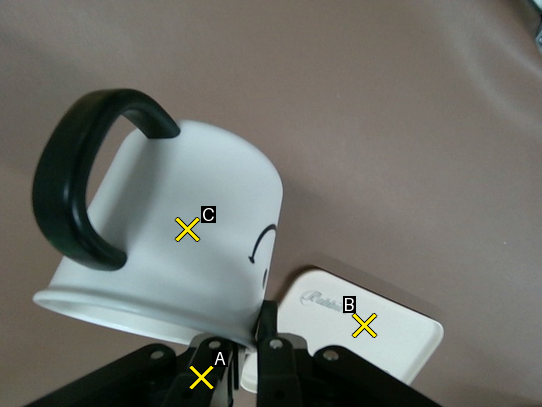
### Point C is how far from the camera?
128 mm.

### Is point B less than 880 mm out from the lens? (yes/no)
Yes.

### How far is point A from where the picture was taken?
92 mm.

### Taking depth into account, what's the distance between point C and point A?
55 mm.

